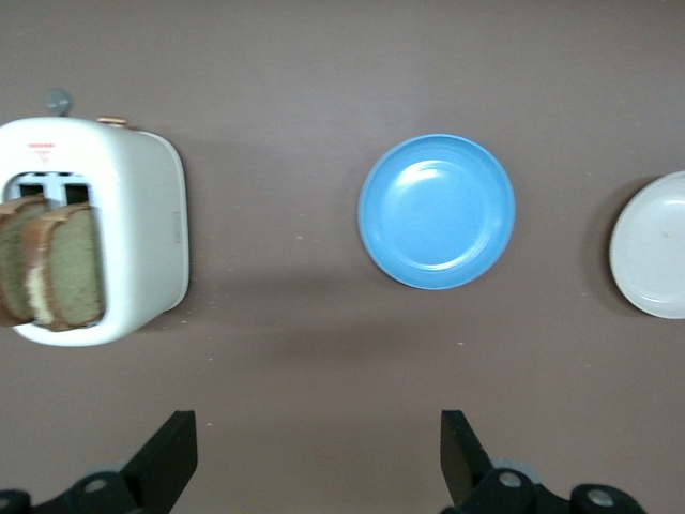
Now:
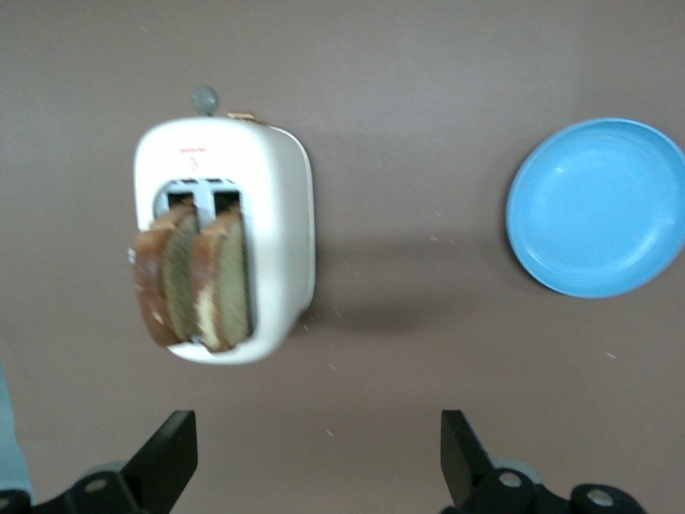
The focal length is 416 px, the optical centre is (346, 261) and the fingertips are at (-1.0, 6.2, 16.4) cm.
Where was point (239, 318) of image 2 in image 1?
[84, 300]
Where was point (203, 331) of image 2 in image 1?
[36, 308]
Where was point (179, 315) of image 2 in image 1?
[15, 294]
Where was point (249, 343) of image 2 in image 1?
[97, 324]
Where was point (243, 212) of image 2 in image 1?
[93, 204]
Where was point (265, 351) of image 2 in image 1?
[117, 333]
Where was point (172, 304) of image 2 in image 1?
[7, 283]
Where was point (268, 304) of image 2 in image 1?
[117, 289]
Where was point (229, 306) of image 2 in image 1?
[68, 287]
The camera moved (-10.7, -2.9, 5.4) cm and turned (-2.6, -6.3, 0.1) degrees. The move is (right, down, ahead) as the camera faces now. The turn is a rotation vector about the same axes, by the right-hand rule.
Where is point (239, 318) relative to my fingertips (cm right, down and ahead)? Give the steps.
Match in image 1: (84, 300)
Lens distortion: small
Without the rotation = (84, 300) rotated by (2.6, 6.3, -0.1) degrees = (145, 280)
Parallax in x = 145 - 239 = -94 px
Pixels from centre = 145 - 346 = -201 px
Depth = (focal length * move right - pixels from centre * move ahead) / parallax = (416 * (-10.7) - (-201) * 5.4) / (-94) = (-4451.2 - (-1085.4)) / (-94) = -3365.8 / (-94) = 35.8 cm
Right of the camera = (x - centre x) * depth / focal length = (239 - 346) * 35.8 / 416 = -9.2 cm
Down from the camera = (y - centre y) * depth / focal length = (318 - 261) * 35.8 / 416 = 4.9 cm
From the fingertips = (right, down, depth) - fingertips = (-9.2, 4.9, 35.8) - (-1.0, 6.2, 16.4) = (-8.2, -1.3, 19.4) cm
Would closing now pinch that exact spot? no
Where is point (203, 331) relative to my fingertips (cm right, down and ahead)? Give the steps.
Match in image 1: (36, 308)
Lens distortion: small
Without the rotation = (36, 308) rotated by (2.6, 6.3, -0.1) degrees = (103, 287)
Parallax in x = 103 - 203 = -100 px
Pixels from centre = 103 - 346 = -243 px
Depth = (focal length * move right - pixels from centre * move ahead) / parallax = (416 * (-10.7) - (-243) * 5.4) / (-100) = (-4451.2 - (-1312.2)) / (-100) = -3139 / (-100) = 31.4 cm
Right of the camera = (x - centre x) * depth / focal length = (203 - 346) * 31.4 / 416 = -10.8 cm
Down from the camera = (y - centre y) * depth / focal length = (331 - 261) * 31.4 / 416 = 5.3 cm
From the fingertips = (right, down, depth) - fingertips = (-10.8, 5.3, 31.4) - (-1.0, 6.2, 16.4) = (-9.8, -0.9, 15.0) cm
Would closing now pinch that exact spot? no
